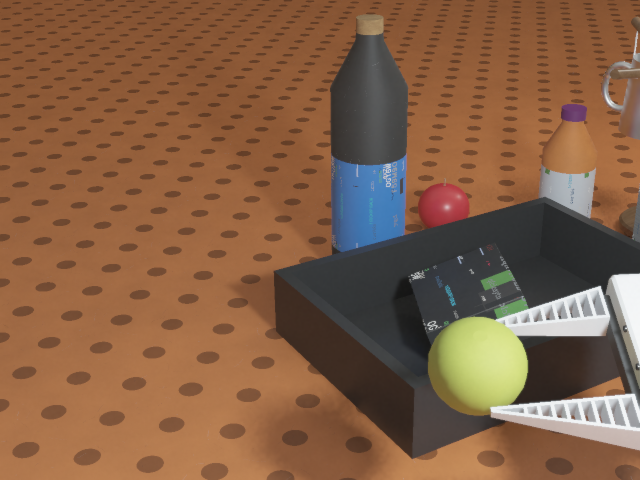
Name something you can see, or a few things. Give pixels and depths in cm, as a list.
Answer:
- mug (631,99): 132.9 cm
- box (466,290): 102.9 cm

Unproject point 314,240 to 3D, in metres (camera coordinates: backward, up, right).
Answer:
(-1.294, -0.001, -0.007)

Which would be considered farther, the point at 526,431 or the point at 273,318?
the point at 273,318

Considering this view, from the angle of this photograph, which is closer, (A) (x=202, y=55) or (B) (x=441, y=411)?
(B) (x=441, y=411)

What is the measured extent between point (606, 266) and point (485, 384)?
53.5 cm

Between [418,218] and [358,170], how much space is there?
0.260 m

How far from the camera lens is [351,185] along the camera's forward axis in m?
1.126

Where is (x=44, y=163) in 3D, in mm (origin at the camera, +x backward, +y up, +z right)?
(-1561, 121, -435)

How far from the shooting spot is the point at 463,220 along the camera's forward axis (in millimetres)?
1165

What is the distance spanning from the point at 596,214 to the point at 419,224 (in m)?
0.246

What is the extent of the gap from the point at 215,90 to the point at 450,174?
1.965ft

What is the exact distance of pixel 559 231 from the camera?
3.927ft

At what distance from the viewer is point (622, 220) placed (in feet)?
4.283

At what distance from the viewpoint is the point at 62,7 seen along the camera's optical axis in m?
2.585

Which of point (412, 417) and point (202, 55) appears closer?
point (412, 417)

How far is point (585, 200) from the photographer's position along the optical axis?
122.2 centimetres

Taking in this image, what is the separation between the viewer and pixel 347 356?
94.9cm

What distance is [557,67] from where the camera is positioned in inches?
79.26
